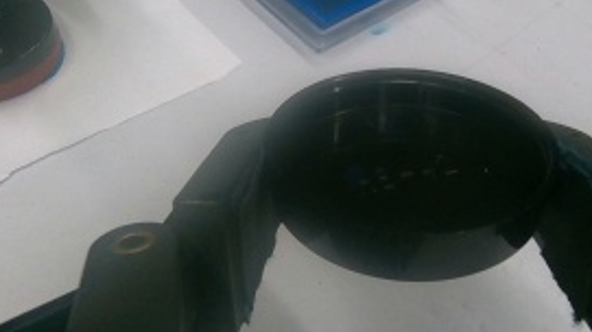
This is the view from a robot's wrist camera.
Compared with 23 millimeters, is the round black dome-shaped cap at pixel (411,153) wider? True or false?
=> true
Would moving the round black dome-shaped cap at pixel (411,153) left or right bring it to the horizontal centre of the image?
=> left
